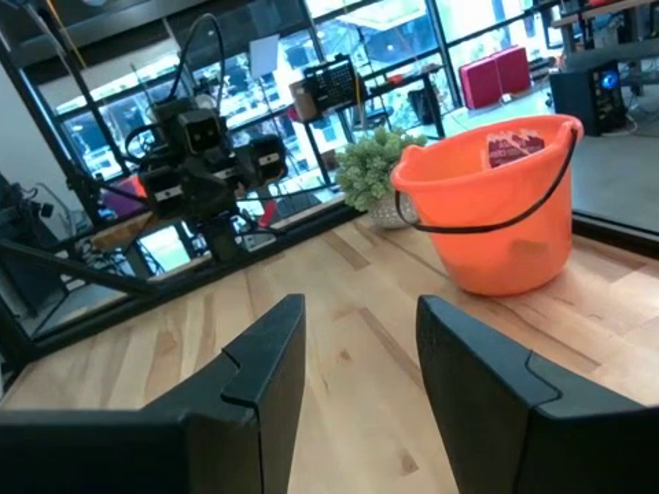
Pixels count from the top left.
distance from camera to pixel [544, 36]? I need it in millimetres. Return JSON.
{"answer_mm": 3992}

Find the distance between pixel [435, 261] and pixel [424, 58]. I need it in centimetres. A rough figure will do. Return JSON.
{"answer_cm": 375}

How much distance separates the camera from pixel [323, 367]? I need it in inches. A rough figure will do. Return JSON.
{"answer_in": 16}

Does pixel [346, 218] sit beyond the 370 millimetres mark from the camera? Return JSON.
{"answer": true}

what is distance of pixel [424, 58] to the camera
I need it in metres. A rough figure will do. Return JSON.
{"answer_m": 3.82}

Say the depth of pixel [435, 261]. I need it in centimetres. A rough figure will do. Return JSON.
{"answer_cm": 52}

